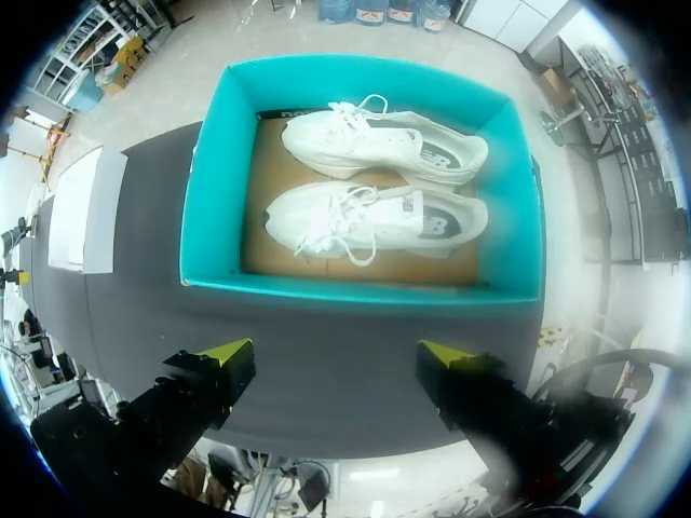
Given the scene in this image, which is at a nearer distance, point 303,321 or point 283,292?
point 283,292

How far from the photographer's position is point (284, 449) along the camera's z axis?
0.35 meters

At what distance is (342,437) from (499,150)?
0.57 metres

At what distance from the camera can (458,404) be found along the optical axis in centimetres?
6.4

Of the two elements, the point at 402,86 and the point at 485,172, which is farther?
the point at 485,172

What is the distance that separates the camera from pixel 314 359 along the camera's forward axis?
0.35 metres

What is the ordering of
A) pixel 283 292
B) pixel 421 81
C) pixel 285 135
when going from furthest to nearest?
pixel 285 135, pixel 421 81, pixel 283 292

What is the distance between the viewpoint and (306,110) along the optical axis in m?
0.31

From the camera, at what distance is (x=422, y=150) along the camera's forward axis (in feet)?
0.97

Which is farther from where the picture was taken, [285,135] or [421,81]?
[285,135]

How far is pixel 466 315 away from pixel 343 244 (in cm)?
26.4

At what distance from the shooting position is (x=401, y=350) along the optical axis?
347 millimetres

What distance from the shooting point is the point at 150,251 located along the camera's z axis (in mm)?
346

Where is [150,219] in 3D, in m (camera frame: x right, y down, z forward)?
(-0.384, -0.087, 0.345)

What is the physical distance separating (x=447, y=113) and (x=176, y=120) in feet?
1.82

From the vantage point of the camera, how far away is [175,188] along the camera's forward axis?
1.129ft

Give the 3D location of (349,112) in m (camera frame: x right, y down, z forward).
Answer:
(0.015, -0.200, 0.258)

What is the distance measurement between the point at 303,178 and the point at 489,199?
29.9cm

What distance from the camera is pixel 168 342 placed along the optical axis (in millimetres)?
348

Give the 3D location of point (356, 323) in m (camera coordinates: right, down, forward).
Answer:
(0.029, 0.095, 0.347)

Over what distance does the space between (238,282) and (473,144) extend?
332 millimetres

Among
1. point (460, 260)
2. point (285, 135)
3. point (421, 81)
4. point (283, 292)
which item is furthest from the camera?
point (460, 260)

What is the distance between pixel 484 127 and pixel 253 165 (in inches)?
15.58
